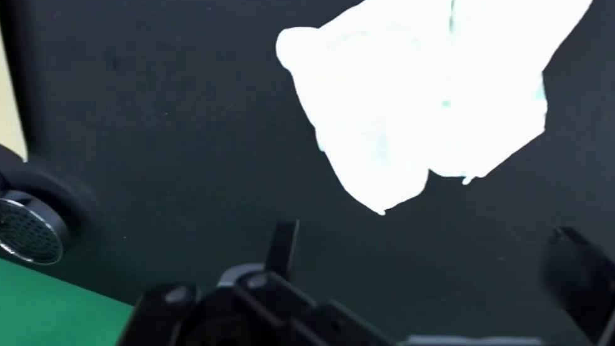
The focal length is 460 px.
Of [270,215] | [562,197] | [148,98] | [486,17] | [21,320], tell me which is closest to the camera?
[486,17]

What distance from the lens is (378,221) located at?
40.4cm

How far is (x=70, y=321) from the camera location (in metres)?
0.705

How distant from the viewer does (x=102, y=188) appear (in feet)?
1.548

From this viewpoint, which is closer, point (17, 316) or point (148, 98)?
point (148, 98)

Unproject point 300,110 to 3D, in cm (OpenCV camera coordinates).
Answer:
(-0.5, -4.9, 35.9)

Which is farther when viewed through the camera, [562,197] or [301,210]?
[301,210]

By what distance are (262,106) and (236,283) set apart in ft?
0.869

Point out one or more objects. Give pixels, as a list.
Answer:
- cloth [429, 67]

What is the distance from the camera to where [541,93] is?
289 millimetres

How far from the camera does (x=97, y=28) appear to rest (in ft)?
1.203

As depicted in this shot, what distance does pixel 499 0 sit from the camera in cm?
26.8

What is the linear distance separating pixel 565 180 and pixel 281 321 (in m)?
0.311

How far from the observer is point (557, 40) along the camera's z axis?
0.271 m

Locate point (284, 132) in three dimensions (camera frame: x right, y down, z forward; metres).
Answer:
(-0.018, -0.033, 0.375)

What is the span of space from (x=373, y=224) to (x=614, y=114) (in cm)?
20.3

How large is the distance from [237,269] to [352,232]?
0.456ft

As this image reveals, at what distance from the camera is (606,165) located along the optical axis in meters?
0.317
